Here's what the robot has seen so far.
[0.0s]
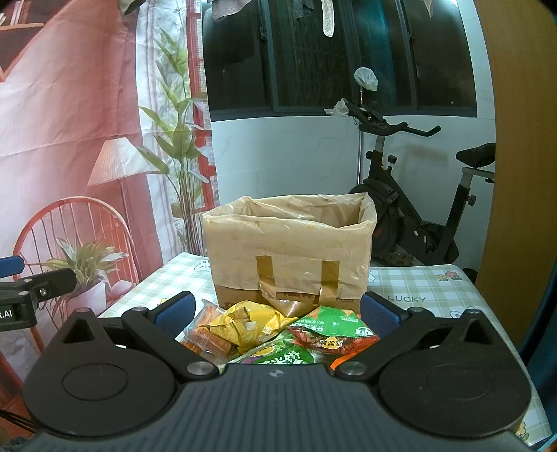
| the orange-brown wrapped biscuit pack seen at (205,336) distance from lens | 40.0 cm |
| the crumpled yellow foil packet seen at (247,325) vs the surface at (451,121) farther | The surface at (451,121) |
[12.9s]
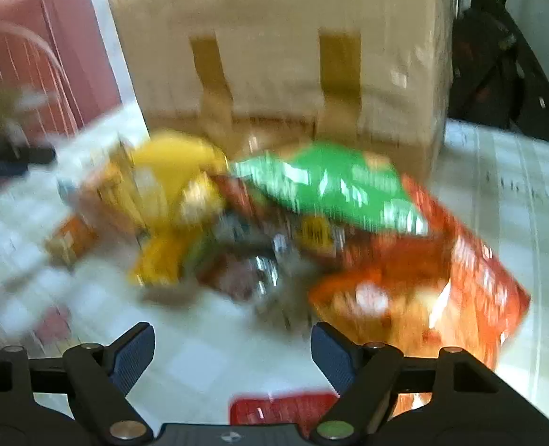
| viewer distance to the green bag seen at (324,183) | 18.7 cm |
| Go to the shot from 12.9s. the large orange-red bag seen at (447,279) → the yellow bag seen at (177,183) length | 17.9 cm |
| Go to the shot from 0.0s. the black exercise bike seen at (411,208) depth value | 126.8 cm |
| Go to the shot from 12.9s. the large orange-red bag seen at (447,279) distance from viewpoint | 15.9 cm |
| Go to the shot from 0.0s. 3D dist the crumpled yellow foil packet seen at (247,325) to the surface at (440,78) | 168.3 cm |
